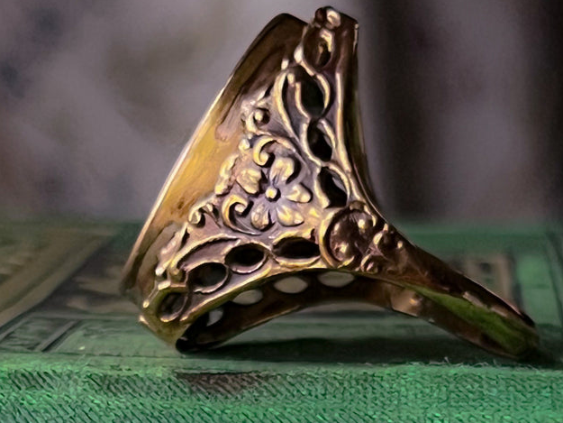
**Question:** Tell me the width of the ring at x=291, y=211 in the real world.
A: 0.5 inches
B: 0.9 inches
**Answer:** B: 0.9 inches

